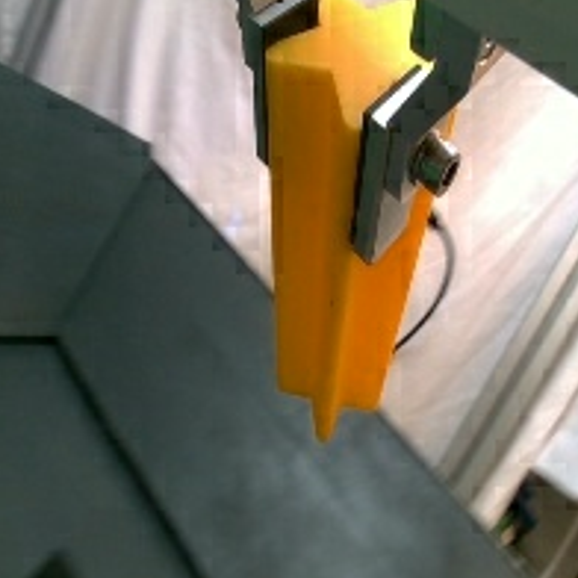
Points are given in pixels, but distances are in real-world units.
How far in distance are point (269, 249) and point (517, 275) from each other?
30.9 centimetres

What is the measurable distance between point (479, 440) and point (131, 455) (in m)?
0.349

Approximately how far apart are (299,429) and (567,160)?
372 mm

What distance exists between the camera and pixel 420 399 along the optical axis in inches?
21.53

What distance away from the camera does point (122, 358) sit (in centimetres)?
48.3

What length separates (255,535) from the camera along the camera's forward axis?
40.6cm

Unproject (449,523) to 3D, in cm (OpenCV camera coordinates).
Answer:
(14.8, 16.2, 42.2)

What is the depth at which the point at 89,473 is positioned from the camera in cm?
40.4

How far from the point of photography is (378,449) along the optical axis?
0.452 m

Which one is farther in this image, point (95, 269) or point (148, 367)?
point (95, 269)

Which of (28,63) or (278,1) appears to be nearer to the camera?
(278,1)

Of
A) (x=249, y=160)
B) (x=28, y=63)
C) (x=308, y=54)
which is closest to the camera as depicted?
(x=308, y=54)

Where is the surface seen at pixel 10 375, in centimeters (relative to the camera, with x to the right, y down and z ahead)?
(-25.5, 6.0, 42.6)

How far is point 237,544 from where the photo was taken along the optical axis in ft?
1.317

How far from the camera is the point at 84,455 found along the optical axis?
0.415 meters

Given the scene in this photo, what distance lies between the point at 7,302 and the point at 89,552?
20.9cm

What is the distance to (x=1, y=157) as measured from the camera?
0.450 metres

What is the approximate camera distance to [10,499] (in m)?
0.340

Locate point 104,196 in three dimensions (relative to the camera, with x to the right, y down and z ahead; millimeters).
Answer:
(-222, -84, 557)

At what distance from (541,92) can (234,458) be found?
0.466m

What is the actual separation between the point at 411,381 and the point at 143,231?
0.354 metres

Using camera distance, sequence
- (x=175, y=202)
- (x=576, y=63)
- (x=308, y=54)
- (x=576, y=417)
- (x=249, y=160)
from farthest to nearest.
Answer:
(x=249, y=160) → (x=175, y=202) → (x=576, y=417) → (x=308, y=54) → (x=576, y=63)

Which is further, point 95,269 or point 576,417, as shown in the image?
point 95,269
